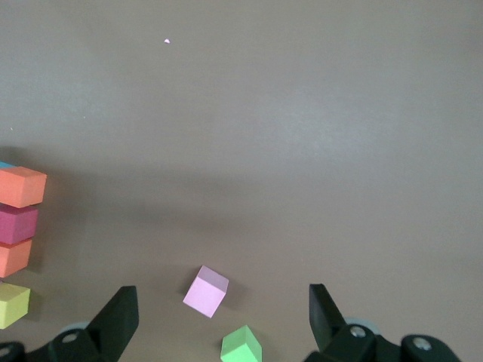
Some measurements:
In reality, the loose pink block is 2.6 inches wide.
